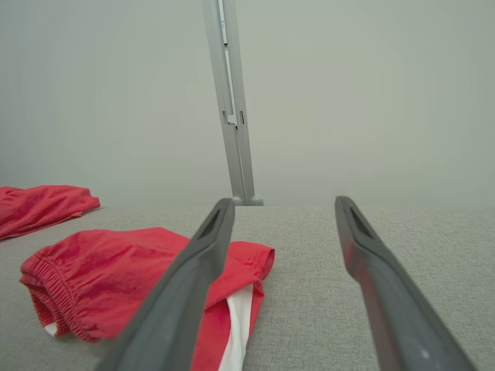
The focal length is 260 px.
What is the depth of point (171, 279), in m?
0.070
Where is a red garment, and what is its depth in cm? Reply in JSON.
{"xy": [1, 213], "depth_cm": 41.4}
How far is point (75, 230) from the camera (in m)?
0.429
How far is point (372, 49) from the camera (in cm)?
60.1
